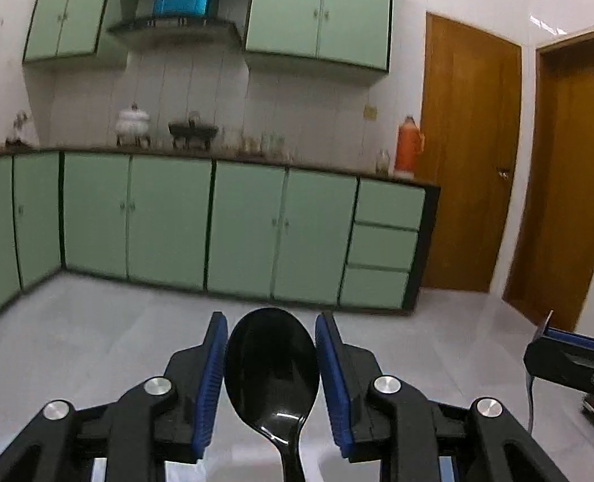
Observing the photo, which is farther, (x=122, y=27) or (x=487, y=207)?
(x=487, y=207)

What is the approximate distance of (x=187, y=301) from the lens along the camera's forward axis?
177.5 centimetres

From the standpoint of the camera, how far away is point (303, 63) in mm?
1735

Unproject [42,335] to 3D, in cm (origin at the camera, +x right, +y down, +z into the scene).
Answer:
(-109.5, 42.3, 116.0)

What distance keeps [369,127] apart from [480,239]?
1222mm

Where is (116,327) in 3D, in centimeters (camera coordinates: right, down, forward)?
(-81.6, 40.5, 138.8)

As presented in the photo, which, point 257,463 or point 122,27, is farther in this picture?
point 122,27

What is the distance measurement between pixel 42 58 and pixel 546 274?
380.4 centimetres

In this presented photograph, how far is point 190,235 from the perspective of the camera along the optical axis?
1755 millimetres

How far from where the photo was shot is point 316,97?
2100 mm

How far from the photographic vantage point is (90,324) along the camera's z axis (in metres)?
1.350

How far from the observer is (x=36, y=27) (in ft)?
4.730

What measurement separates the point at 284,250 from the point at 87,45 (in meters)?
1.705

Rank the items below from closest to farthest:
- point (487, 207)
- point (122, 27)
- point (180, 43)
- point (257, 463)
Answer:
point (257, 463) → point (122, 27) → point (180, 43) → point (487, 207)

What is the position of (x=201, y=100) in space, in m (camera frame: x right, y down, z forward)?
(-0.615, -0.923, 2.066)

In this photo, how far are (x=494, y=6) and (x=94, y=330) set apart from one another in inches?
134.77

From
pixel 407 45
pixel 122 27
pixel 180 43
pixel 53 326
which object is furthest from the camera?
pixel 407 45

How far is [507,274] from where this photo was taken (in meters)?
2.375

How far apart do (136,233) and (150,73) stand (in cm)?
114.2

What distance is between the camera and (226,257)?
1.792 meters

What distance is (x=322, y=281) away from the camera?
6.048ft

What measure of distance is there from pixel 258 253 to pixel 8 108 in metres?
1.895

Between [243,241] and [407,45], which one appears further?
[407,45]
